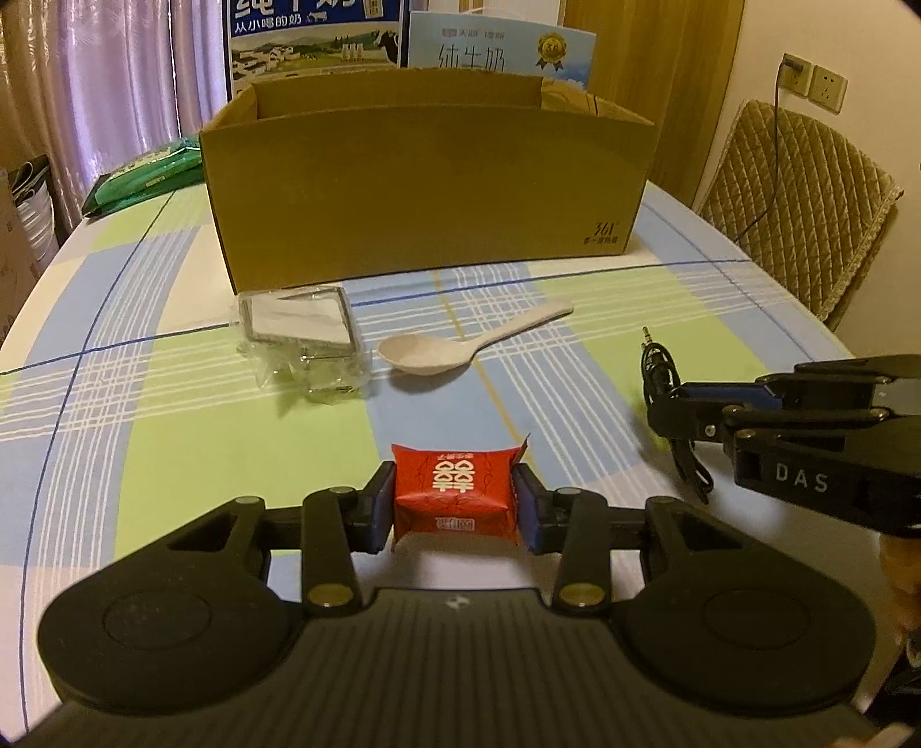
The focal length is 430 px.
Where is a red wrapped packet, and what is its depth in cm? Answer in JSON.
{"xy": [455, 505], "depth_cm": 13.0}
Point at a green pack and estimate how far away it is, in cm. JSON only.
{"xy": [149, 171], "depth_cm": 39.1}
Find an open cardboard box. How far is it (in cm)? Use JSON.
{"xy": [425, 189], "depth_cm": 26.9}
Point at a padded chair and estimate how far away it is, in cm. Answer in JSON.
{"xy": [799, 201], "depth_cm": 59.5}
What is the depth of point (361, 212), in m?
0.268
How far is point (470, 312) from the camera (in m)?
0.292
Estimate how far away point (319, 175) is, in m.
0.239
